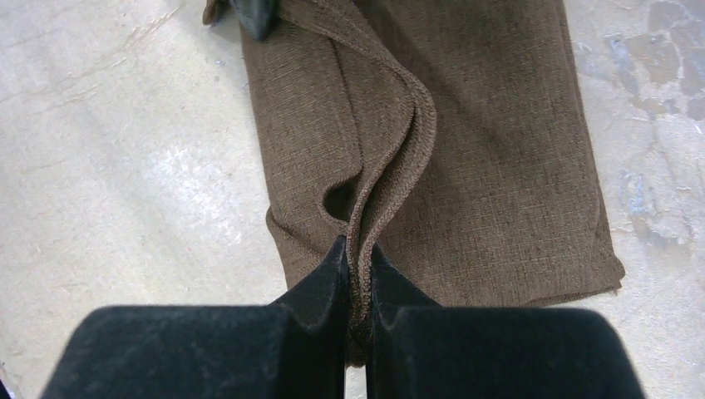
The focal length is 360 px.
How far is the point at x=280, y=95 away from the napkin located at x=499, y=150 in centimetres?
About 11.3cm.
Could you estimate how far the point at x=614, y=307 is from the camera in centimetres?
About 18.1cm.
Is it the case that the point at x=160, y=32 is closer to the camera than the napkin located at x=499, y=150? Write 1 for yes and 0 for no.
0
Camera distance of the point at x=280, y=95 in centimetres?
About 18.5cm.
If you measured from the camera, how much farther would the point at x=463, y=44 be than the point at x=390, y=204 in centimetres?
About 4.1cm.
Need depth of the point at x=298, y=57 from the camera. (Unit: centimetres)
About 18.2cm.
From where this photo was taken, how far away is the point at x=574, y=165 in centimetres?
About 17.1cm.
